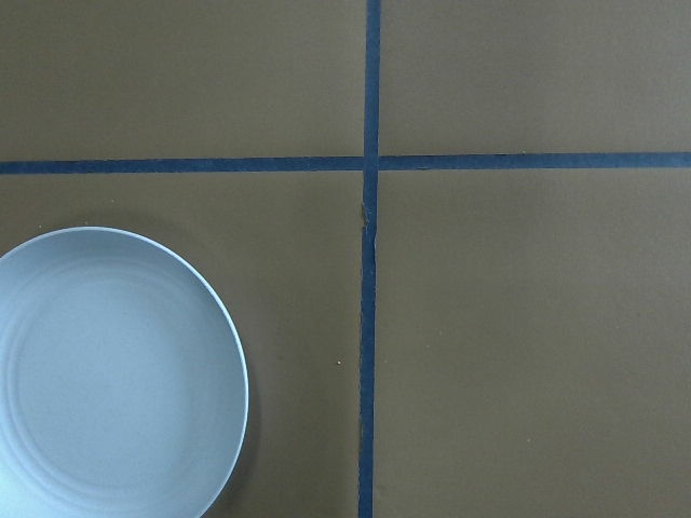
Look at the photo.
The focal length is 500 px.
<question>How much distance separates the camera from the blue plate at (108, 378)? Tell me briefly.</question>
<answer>Maybe 36.8 cm.</answer>
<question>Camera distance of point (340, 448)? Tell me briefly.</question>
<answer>35.5 cm, roughly.</answer>
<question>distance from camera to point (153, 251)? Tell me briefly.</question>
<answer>Roughly 35.2 cm.</answer>
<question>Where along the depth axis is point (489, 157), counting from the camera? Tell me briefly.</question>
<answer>The depth is 34.7 cm.</answer>
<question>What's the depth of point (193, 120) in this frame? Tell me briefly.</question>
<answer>It's 37.0 cm away.</answer>
